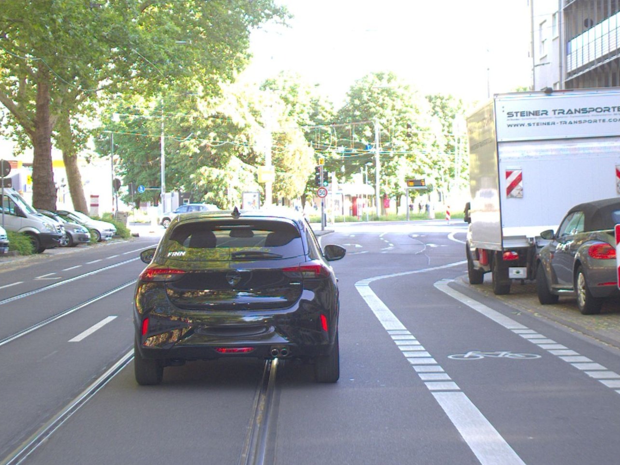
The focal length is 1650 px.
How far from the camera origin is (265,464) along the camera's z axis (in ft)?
32.3

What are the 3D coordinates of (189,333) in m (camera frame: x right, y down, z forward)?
(-0.93, 0.78, 12.81)

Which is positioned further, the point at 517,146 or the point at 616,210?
the point at 517,146

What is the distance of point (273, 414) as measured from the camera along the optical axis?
1216cm

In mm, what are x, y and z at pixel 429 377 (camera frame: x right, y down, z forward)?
(1032, 1234, 14203)

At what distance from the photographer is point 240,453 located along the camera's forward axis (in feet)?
33.4

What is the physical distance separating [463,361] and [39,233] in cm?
4209

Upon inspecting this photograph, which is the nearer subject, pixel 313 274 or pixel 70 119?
pixel 313 274

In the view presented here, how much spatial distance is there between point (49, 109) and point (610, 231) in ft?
188

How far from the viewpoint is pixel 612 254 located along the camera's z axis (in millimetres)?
21269

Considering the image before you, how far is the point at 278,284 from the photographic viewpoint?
12.7 metres

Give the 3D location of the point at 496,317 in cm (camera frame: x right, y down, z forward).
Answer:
(240, 109, 2121)

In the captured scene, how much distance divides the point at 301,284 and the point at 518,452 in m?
3.16

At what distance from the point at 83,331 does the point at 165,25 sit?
49687 millimetres

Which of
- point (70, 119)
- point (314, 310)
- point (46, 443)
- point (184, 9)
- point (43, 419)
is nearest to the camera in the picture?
point (46, 443)

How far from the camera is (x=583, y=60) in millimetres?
63252

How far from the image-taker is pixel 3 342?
18627 mm

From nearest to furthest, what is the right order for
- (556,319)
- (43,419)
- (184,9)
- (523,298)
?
(43,419) < (556,319) < (523,298) < (184,9)

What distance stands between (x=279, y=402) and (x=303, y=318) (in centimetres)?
67

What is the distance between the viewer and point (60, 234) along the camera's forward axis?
57.6 m

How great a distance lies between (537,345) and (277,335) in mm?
5355

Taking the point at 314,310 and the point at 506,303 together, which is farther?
the point at 506,303

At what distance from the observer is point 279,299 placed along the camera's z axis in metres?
12.9
